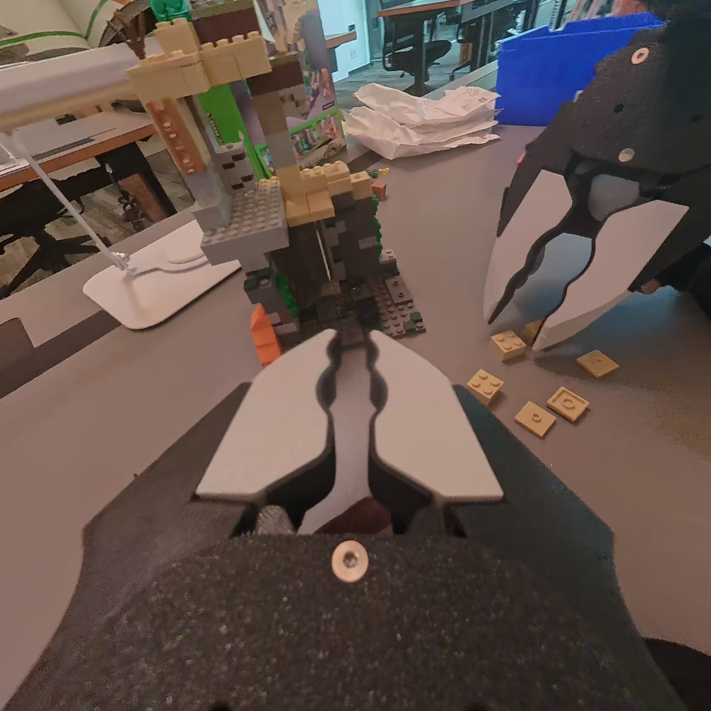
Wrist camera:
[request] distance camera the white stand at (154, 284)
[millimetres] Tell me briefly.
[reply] Depth: 328 mm.
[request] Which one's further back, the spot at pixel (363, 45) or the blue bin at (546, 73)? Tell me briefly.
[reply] The spot at pixel (363, 45) lies farther out.
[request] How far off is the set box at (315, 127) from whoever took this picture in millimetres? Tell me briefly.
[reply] Around 479 mm.
